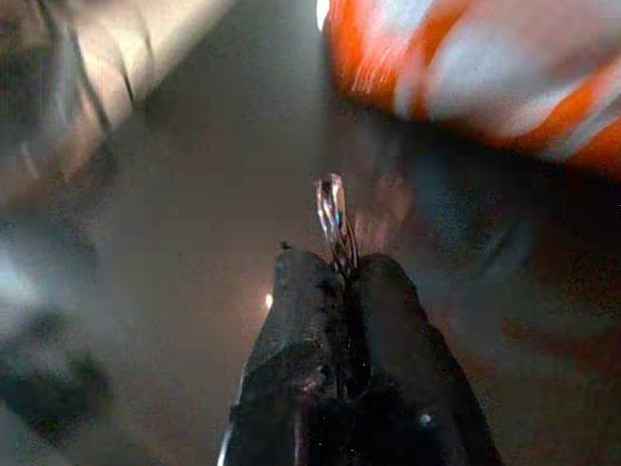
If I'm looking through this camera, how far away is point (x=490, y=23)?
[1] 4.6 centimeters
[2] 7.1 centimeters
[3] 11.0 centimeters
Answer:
[3]
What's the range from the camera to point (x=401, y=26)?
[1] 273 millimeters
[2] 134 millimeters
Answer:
[2]
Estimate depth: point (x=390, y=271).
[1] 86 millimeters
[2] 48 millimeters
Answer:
[1]
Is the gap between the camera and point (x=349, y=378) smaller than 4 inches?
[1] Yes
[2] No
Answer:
[1]
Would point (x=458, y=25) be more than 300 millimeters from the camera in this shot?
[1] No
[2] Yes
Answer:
[1]
